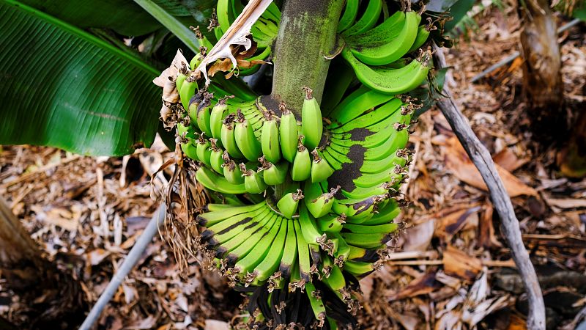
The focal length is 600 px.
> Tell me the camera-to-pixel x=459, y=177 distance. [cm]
around 197 cm
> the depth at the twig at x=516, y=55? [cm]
around 222 cm
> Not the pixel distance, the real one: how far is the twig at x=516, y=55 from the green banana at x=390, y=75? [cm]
around 139 cm
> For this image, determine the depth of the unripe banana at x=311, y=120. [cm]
around 98 cm
